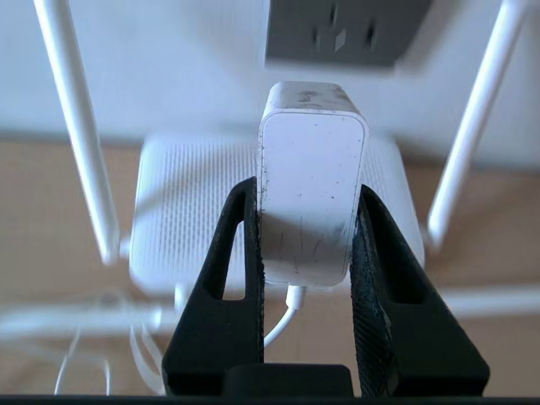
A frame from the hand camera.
From the camera, how far is the spot at <137, 313>?
Options: 26.2 cm | 126.1 cm | 57.5 cm
Answer:
26.2 cm
closer to camera: the white adapter at <310, 146> or the spot at <441, 106>?
Options: the spot at <441, 106> | the white adapter at <310, 146>
Answer:
the white adapter at <310, 146>
Depth order question: does the spot at <118, 261> come after the dark grey wall socket at <342, 30> going away from the camera?
Options: Yes | No
Answer:
Yes
How far away does the flat white router at <190, 207> sit from the point where this was shot?
Options: 27.8 cm | 45.3 cm | 17.1 cm | 73.8 cm
Answer:
27.8 cm
Now determine: the spot at <167, 16> or the spot at <171, 220>, which is farther from the camera?
Options: the spot at <171, 220> | the spot at <167, 16>
Answer:
the spot at <171, 220>
How far does the camera sit from the spot at <446, 345>?
Options: 3.8 cm | 7.1 cm | 2.0 cm | 1.1 cm
Answer:
7.1 cm
I want to know how far the spot at <334, 43> is from the camera.
Options: 49.9 cm | 23.3 cm
Answer:
23.3 cm
